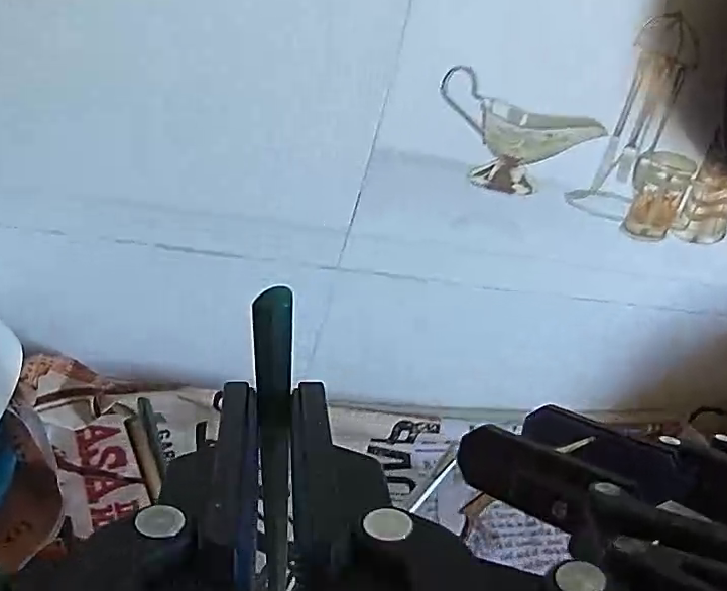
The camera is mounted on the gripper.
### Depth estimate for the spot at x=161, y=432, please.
about 47.2 cm

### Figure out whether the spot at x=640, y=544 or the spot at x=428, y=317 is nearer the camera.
the spot at x=640, y=544

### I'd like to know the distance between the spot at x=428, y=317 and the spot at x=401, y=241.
about 7.4 cm

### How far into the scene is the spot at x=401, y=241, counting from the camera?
about 43.2 cm

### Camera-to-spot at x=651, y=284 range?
about 50.7 cm

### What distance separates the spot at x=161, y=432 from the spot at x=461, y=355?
about 25.1 cm

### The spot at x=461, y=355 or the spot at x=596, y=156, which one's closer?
the spot at x=596, y=156

